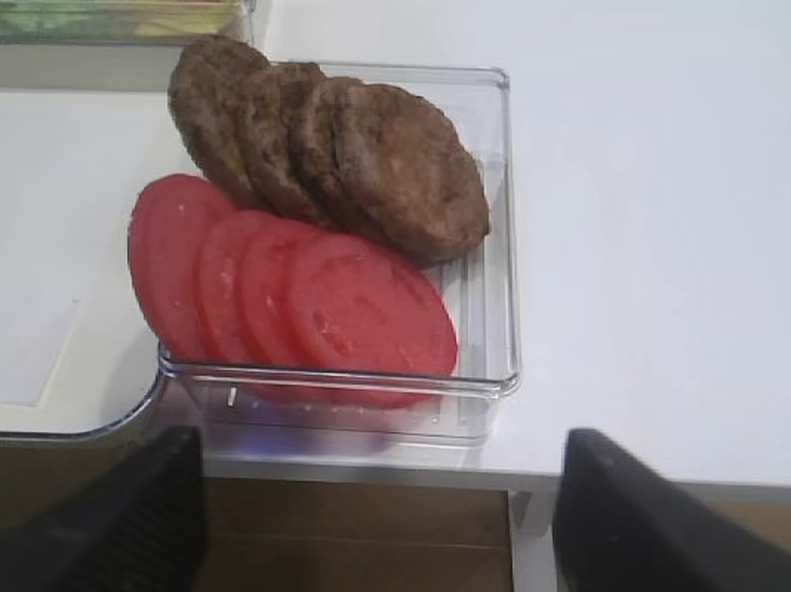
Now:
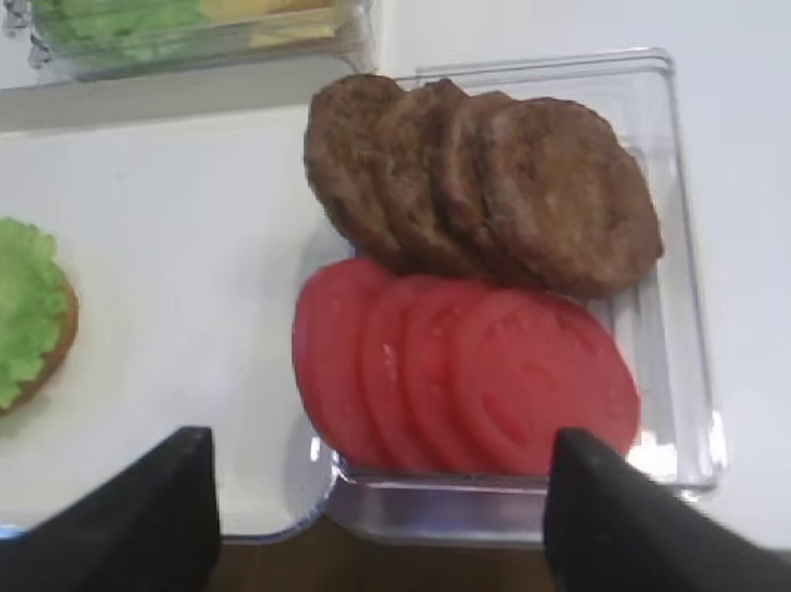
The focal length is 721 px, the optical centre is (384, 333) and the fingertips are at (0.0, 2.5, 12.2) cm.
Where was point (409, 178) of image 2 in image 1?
[268, 125]
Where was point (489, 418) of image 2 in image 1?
[318, 330]
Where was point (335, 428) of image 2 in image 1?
[164, 317]
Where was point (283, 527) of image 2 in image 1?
[94, 428]
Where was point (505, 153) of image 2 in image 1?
[358, 114]
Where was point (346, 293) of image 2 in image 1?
[193, 203]
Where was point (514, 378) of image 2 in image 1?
[346, 305]
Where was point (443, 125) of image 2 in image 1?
[305, 94]
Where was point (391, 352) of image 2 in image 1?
[231, 265]
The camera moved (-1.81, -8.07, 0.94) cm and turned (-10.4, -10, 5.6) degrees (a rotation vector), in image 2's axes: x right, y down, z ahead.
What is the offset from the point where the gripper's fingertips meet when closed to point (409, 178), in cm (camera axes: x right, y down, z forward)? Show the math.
Match in image 1: (268, 125)
Lens distortion: small
Without the rotation = (268, 125) rotated by (10.4, 10, -5.6) degrees = (364, -15)
Parallax in y = -15 - 178 = -193 px
Pixels from centre = -15 - 333 = -348 px
Depth = (focal length × move down - pixels from centre × move ahead) / parallax = (721 × (-8.07) - (-348) × 0.94) / (-193) = (-5818.47 - (-327.12)) / (-193) = -5491.35 / (-193) = 28.5 cm
Right of the camera = (x - centre x) × depth / focal length = (409 - 384) × 28.5 / 721 = 1.0 cm
Down from the camera = (y - centre y) × depth / focal length = (178 - 333) × 28.5 / 721 = -6.1 cm
Offset = (right, down, depth) - fingertips = (1.0, -6.1, 28.5) - (0.0, 2.5, 12.2) = (1.0, -8.6, 16.3) cm
Between the fingers? no
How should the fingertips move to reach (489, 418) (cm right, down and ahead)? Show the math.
Match in image 1: (318, 330)
Lens distortion: small
Without the rotation = (318, 330) rotated by (10.4, 10, -5.6) degrees = (438, 198)
Parallax in y = 198 - 418 = -220 px
Pixels from centre = 198 - 333 = -135 px
Depth = (focal length × move down - pixels from centre × move ahead) / parallax = (721 × (-8.07) - (-135) × 0.94) / (-220) = (-5818.47 - (-126.9)) / (-220) = -5691.57 / (-220) = 25.9 cm
Right of the camera = (x - centre x) × depth / focal length = (489 - 384) × 25.9 / 721 = 3.8 cm
Down from the camera = (y - centre y) × depth / focal length = (418 - 333) × 25.9 / 721 = 3.1 cm
Offset = (right, down, depth) - fingertips = (3.8, 3.1, 25.9) - (0.0, 2.5, 12.2) = (3.8, 0.6, 13.7) cm
Between the fingers? no
